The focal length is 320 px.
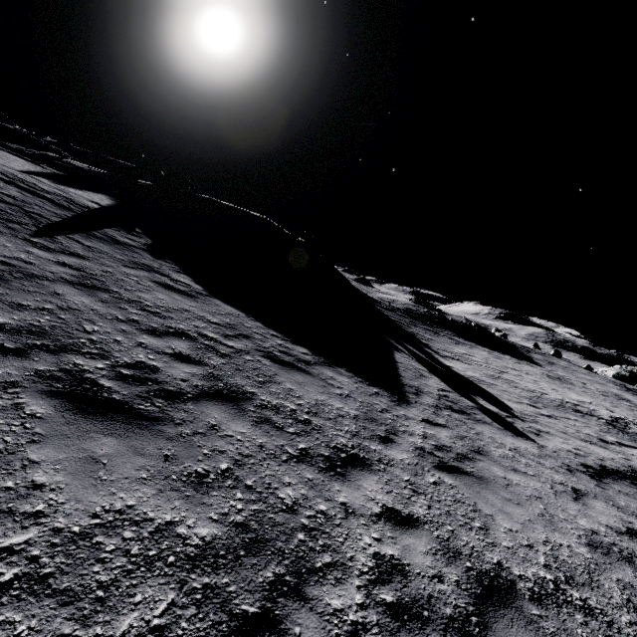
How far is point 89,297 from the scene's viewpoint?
6227 mm

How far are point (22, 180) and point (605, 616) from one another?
21.3 metres

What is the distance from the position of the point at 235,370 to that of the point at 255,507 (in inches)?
119

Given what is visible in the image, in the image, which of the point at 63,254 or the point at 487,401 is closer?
the point at 63,254

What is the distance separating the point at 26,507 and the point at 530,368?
3729cm

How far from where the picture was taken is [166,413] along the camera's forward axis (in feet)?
13.4

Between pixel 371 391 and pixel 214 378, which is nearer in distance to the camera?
pixel 214 378

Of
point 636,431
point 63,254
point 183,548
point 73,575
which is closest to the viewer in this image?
point 73,575

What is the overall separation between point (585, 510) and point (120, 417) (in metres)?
8.49

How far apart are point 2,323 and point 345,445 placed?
17.1ft

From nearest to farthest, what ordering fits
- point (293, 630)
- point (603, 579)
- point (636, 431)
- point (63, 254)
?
point (293, 630) < point (603, 579) < point (63, 254) < point (636, 431)

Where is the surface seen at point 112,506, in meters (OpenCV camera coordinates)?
(-1.74, 1.59, 2.70)

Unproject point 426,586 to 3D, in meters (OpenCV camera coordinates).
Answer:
(1.09, 2.72, 3.22)

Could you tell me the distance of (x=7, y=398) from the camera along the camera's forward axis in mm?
3252

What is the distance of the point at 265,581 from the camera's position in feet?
8.71

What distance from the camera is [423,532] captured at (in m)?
3.97

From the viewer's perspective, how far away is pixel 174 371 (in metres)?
5.09

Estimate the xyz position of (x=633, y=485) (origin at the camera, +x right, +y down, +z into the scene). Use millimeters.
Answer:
(8878, 4699, 8977)

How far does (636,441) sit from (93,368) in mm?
21204

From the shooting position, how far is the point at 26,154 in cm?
2389

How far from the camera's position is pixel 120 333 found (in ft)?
17.9

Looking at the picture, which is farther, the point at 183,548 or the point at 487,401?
the point at 487,401

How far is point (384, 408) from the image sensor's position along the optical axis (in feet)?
24.6
